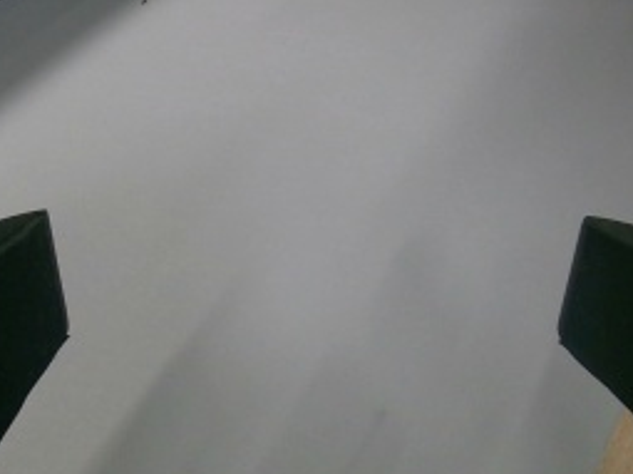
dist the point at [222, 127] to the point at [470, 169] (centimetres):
7.7
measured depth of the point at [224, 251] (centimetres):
14.6
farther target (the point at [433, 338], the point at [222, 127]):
point at [222, 127]
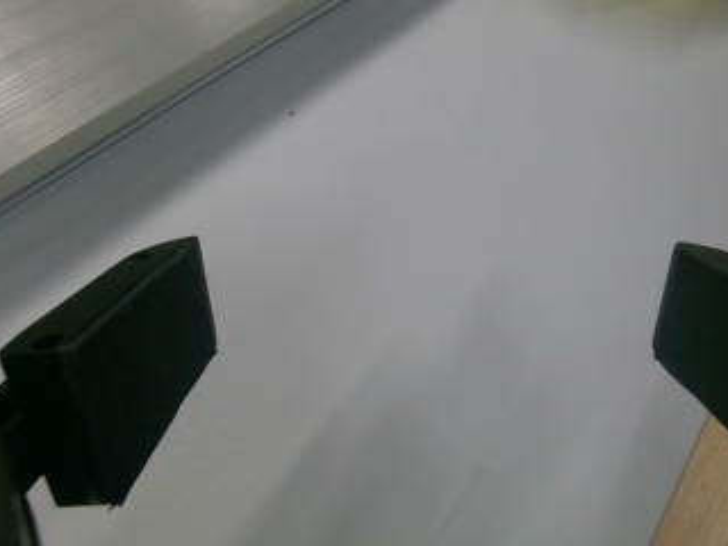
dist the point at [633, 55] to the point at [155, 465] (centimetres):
27.5
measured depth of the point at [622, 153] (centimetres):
20.2
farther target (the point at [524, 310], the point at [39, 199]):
point at [39, 199]
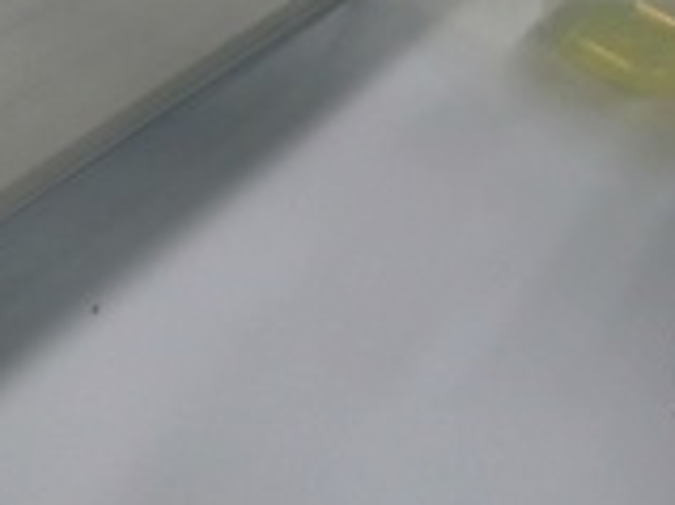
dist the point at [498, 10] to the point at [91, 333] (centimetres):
25.2
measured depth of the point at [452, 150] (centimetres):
34.4
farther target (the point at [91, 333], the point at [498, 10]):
point at [498, 10]
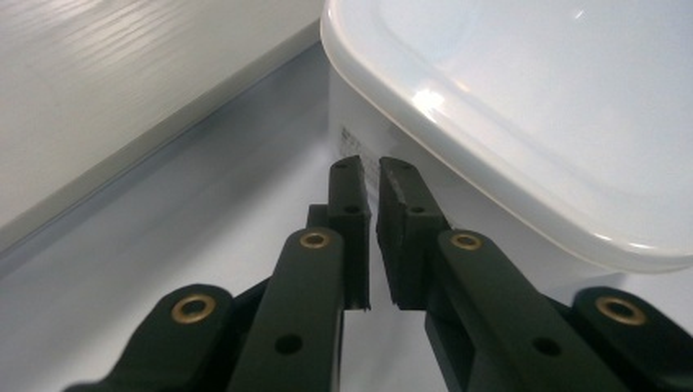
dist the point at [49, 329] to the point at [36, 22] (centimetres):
12.3
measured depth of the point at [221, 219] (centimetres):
13.1
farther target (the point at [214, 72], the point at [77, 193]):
point at [214, 72]
